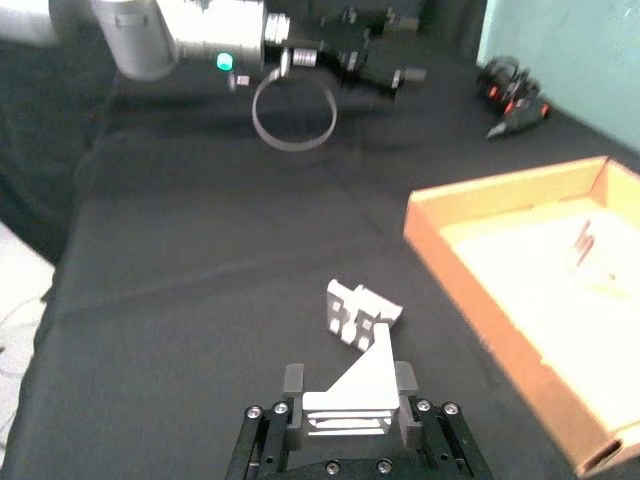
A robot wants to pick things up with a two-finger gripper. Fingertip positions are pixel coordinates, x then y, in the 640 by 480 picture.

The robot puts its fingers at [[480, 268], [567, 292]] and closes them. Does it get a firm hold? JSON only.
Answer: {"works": false, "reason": "misses"}

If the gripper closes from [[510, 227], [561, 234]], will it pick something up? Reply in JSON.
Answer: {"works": false, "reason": "misses"}

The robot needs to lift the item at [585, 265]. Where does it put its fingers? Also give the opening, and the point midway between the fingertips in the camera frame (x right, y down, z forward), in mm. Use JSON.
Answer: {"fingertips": [[551, 256], [607, 265]], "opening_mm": 40, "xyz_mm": [197, 15, 296]}

